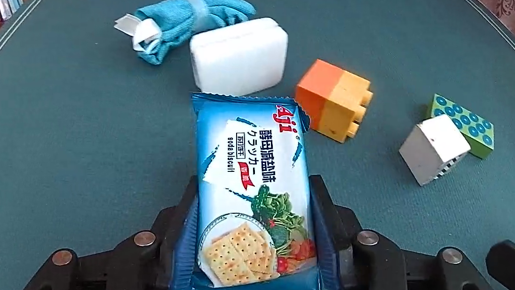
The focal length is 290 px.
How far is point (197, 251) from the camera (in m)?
0.092
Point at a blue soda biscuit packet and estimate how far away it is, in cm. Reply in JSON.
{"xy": [252, 240], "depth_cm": 9.5}
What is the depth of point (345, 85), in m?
0.171
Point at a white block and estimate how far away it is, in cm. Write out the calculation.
Location: (242, 58)
Endpoints: (193, 70), (286, 49)
Apparent span = √((286 − 193)² + (70 − 49)²) = 95 px
Real span ≈ 6.2 cm
Depth = focal length × real span / apparent span = 290 × 6.2 / 95 = 18.9 cm
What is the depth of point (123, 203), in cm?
14.6
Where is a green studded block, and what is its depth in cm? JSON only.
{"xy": [477, 130], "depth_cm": 17.1}
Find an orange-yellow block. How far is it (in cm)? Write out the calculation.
Location: (333, 96)
Endpoints: (297, 85), (363, 115)
Apparent span = √((363 − 297)² + (115 − 85)²) = 72 px
Real span ≈ 4.3 cm
Depth = focal length × real span / apparent span = 290 × 4.3 / 72 = 17.3 cm
